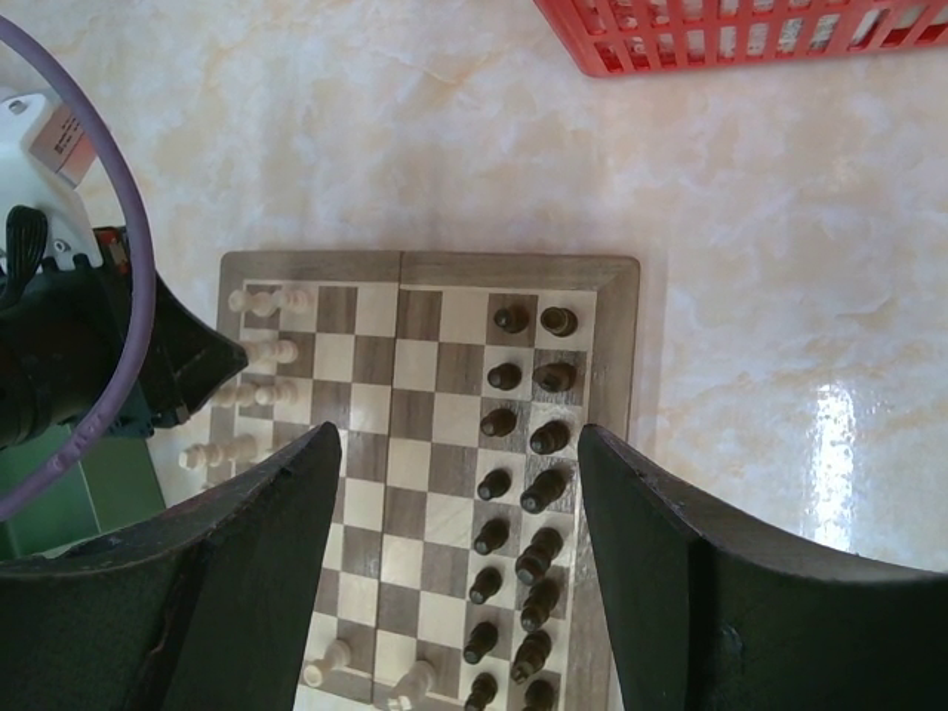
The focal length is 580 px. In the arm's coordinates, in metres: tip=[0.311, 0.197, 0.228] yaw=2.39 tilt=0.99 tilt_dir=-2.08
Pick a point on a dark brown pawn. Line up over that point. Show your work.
Dark brown pawn: at (489, 581)
Going straight down, the gripper lands at: (585, 418)
Gap right in the picture ≈ -0.051 m
Gap up in the picture ≈ -0.093 m
Picture right, in the arm's axes = (cos(yaw), sin(yaw)) = (cos(2.39), sin(2.39)) = (-0.731, 0.683)
Picture up, in the arm's axes = (-sin(yaw), cos(yaw)) = (-0.683, -0.731)
Move = gap right × picture right + gap up × picture up = -0.051 × (-0.731, 0.683) + (-0.093) × (-0.683, -0.731) = (0.101, 0.033) m
Target = tip + move = (0.311, 0.197) + (0.101, 0.033) = (0.412, 0.230) m
Length of the move = √(0.101² + 0.033²) = 0.106 m
Lined up already (within 0.02 m)? 0.106 ≥ 0.02, so no
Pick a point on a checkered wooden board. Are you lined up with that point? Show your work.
Checkered wooden board: at (400, 341)
Going straight down, the gripper lands at: (585, 418)
Gap right in the picture ≈ -0.109 m
Gap up in the picture ≈ 0.048 m
Picture right, in the arm's axes = (cos(yaw), sin(yaw)) = (cos(2.39), sin(2.39)) = (-0.731, 0.683)
Picture up, in the arm's axes = (-sin(yaw), cos(yaw)) = (-0.683, -0.731)
Move = gap right × picture right + gap up × picture up = -0.109 × (-0.731, 0.683) + 0.048 × (-0.683, -0.731) = (0.047, -0.110) m
Target = tip + move = (0.311, 0.197) + (0.047, -0.110) = (0.358, 0.087) m
Length of the move = √(0.047² + (-0.110)²) = 0.120 m
Lined up (within 0.02 m)? 0.120 ≥ 0.02, so no
